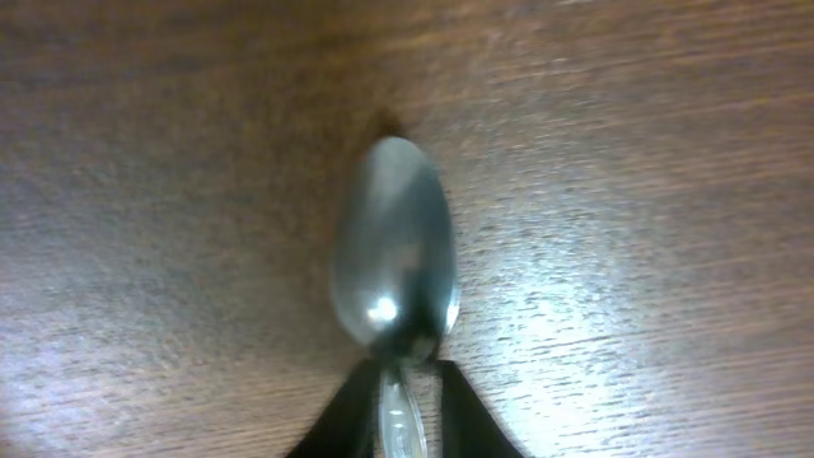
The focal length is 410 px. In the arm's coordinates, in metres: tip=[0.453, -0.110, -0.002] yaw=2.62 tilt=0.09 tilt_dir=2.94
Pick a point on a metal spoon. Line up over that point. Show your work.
Metal spoon: at (394, 281)
Going straight down, the gripper lands at: (402, 377)
Error right in the image ≈ -0.001 m
Error up in the image ≈ 0.026 m
Image right, in the arm's axes = (cos(yaw), sin(yaw)) = (cos(2.62), sin(2.62)) = (-0.867, 0.498)
Image up, in the arm's axes = (-sin(yaw), cos(yaw)) = (-0.498, -0.867)
Move = error right * image right + error up * image up = -0.001 * (-0.867, 0.498) + 0.026 * (-0.498, -0.867) = (-0.012, -0.023) m
Target = tip + move = (0.453, -0.110) + (-0.012, -0.023) = (0.441, -0.133) m
Length of the move = sqrt((-0.012)^2 + (-0.023)^2) = 0.026 m
Lined up already (within 0.02 m)? 0.026 >= 0.02, so no
